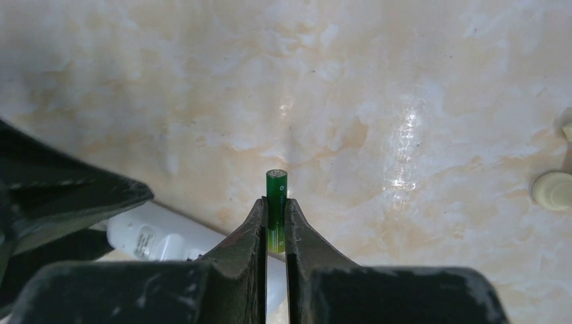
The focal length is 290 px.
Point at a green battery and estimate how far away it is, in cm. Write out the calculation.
Position in the image: (276, 175)
Endpoints: (276, 169), (276, 252)
Size in the image = 252 - 169 = 83 px
Actual size ≈ 3.9 cm
Distance = focal length × actual size / size in the image = 290 × 3.9 / 83 = 13.6 cm
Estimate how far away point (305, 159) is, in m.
0.201
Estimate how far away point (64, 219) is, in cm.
14.4
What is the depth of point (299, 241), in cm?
9.0
